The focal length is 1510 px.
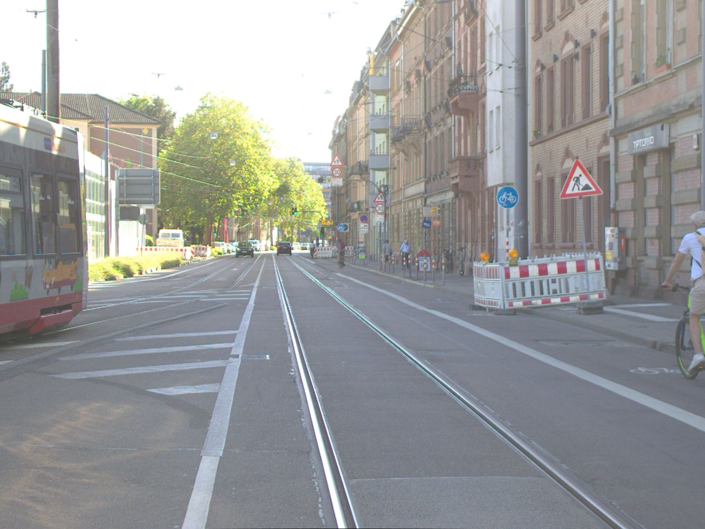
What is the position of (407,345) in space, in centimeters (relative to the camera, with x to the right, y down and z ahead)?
(77, 113, 2134)

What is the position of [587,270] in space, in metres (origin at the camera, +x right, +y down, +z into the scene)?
(4.94, 0.11, 31.85)

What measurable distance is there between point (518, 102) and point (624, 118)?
13.7 meters

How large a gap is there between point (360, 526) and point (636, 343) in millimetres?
15120

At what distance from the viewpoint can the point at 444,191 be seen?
79.5m

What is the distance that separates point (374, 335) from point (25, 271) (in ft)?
19.8

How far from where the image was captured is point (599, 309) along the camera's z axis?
2857 cm

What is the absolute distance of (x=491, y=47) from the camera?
207ft

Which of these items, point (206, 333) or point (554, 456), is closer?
point (554, 456)

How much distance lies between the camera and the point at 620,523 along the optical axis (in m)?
8.22

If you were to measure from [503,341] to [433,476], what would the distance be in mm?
13065

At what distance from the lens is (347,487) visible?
966cm

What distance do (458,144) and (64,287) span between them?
52.8 m

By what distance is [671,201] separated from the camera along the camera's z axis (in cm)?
3324

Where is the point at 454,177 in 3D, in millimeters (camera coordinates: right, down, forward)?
(5058, -4308, 75424)

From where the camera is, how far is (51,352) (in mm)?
18862

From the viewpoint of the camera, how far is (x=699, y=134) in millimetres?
30503

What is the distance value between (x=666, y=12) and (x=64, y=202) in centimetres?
1645

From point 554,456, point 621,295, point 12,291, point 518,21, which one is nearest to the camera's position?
point 554,456

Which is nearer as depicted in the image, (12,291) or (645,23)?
(12,291)

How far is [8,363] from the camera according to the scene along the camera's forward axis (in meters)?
17.9

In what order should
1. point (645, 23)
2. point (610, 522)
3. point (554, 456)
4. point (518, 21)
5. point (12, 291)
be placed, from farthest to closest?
point (518, 21) > point (645, 23) > point (12, 291) > point (554, 456) > point (610, 522)

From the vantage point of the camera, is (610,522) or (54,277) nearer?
(610,522)
